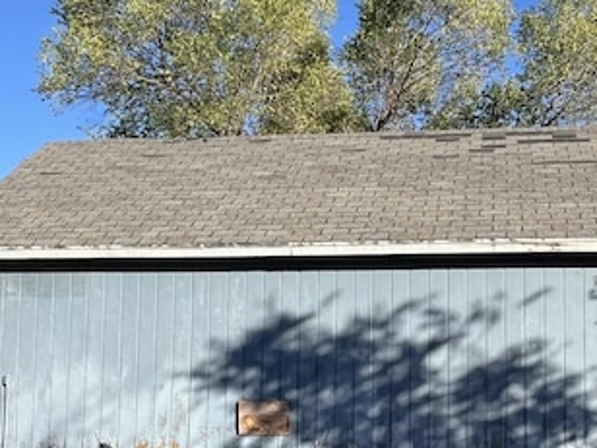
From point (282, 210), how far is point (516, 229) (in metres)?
2.99

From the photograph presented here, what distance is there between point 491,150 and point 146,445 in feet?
20.4

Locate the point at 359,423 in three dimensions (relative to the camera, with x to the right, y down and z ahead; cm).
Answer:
(69, 225, 952)

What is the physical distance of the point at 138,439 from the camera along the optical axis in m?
10.2

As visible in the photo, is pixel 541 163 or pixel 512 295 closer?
pixel 512 295

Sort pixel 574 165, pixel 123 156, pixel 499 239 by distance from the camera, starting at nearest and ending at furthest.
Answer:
pixel 499 239
pixel 574 165
pixel 123 156

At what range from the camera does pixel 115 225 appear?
10.8 metres

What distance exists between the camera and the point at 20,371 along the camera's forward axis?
35.0 ft

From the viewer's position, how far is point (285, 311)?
32.7ft

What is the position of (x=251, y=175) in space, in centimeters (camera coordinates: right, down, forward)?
(-65, -67, 1218)

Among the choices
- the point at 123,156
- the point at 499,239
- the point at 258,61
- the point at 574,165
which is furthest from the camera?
the point at 258,61

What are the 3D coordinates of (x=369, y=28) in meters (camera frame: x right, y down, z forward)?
(2.00, -5.45, 24.11)

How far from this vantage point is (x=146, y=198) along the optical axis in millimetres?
11692

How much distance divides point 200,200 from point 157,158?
2403mm

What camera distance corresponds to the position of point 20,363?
421 inches

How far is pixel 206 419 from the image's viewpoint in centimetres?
1001

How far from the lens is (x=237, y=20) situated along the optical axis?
2169 cm

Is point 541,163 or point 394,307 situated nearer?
point 394,307

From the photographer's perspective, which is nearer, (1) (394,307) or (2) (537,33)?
(1) (394,307)

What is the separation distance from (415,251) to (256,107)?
1385 cm

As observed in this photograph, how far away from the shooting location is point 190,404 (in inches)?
397

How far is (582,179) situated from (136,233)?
5.54 m

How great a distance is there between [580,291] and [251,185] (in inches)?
188
